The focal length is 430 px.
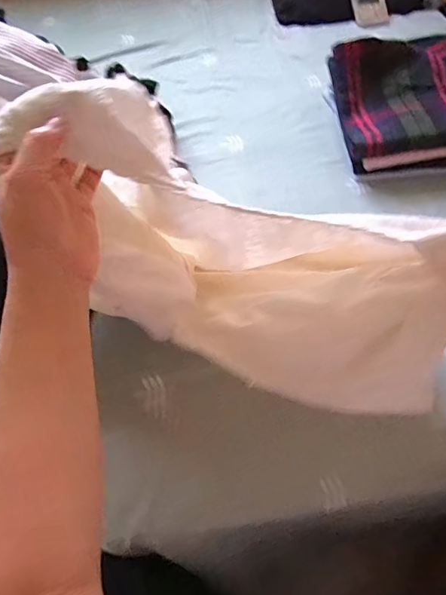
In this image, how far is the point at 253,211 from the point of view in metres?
0.36

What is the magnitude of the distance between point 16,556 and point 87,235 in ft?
0.70

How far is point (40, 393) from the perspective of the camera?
28.5cm

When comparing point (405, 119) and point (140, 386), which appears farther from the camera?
point (405, 119)

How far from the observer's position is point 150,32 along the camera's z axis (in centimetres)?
112.0

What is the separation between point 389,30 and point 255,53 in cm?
34.6

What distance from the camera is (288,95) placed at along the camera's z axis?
85.9 cm

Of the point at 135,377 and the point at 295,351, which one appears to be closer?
the point at 295,351

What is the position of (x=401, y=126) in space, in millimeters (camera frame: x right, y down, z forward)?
(296, -282, 696)

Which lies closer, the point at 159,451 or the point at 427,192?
the point at 159,451

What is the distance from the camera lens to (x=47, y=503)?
10.46 inches

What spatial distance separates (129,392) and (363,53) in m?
0.70

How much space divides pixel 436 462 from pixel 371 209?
407 mm

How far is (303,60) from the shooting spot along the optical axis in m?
0.95

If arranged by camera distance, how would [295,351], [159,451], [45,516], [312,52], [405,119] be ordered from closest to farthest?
[45,516] < [295,351] < [159,451] < [405,119] < [312,52]

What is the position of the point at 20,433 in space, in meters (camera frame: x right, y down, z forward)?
(-0.128, 0.087, 0.275)

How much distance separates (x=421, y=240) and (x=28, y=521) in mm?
351

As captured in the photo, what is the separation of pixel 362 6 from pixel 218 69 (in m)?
0.39

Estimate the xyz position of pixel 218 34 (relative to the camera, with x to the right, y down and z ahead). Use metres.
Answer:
(-0.009, -0.633, 1.039)

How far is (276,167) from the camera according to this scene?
0.77 m

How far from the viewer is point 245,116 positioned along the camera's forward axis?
0.83 meters

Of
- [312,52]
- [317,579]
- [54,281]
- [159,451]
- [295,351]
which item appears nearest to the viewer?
[54,281]

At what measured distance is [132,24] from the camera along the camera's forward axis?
45.04 inches
